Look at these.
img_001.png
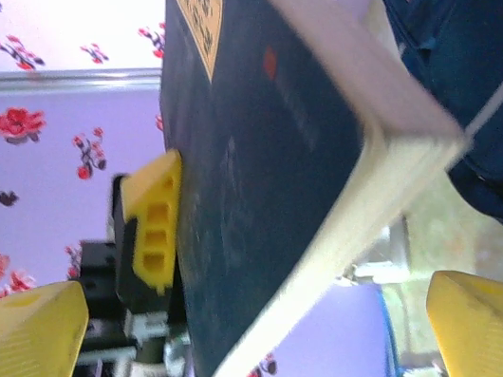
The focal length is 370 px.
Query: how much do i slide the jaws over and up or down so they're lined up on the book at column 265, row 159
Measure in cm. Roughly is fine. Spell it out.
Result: Zero centimetres right / three centimetres up.
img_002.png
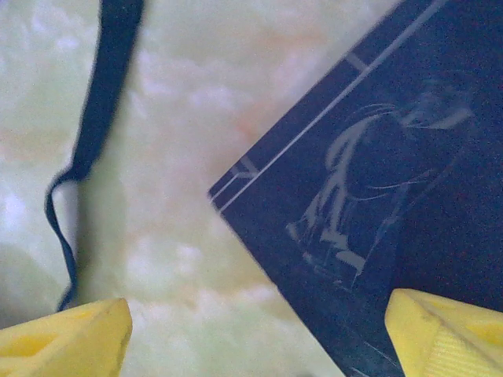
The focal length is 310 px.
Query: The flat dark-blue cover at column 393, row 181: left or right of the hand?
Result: Right.
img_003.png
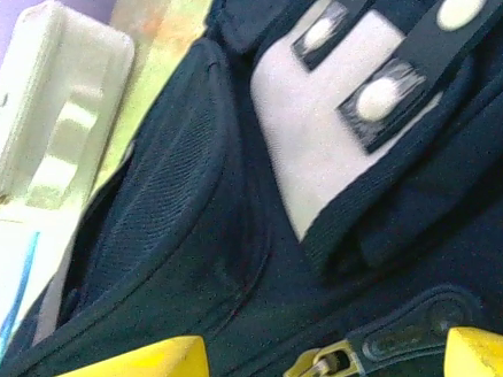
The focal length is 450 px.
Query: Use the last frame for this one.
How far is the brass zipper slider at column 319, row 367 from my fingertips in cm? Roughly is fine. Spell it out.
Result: Two centimetres.
